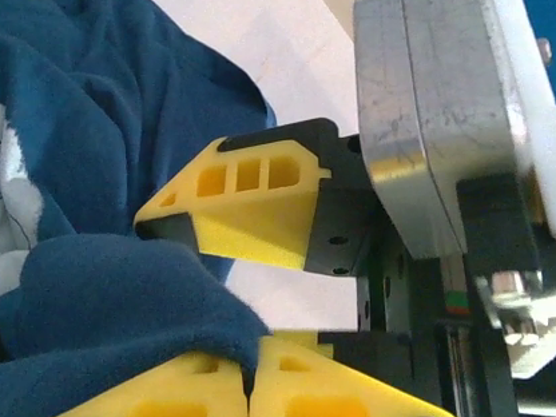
* **depth at the point at (364, 254):** 181 mm
* **the point at (79, 42) distance to camera:** 362 mm
* **the point at (107, 132) camera distance:** 325 mm
* **the point at (95, 412) range from camera:** 67 mm
* **foreground pick, the point at (178, 298) vs the point at (254, 171):** The point at (178, 298)
